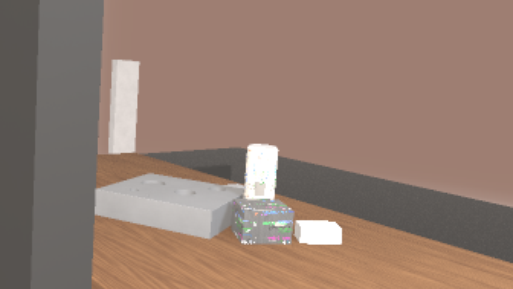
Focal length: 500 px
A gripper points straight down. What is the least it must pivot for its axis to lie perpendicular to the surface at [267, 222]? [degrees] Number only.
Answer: 90
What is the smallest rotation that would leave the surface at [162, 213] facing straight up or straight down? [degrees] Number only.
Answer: 90
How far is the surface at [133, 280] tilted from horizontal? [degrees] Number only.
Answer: 0
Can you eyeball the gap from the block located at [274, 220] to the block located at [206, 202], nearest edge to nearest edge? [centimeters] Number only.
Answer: 0.8
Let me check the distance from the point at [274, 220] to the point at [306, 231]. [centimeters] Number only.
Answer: 5.8
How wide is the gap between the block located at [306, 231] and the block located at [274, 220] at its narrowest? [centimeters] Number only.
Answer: 1.6
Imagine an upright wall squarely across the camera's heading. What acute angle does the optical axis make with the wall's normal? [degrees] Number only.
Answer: 8
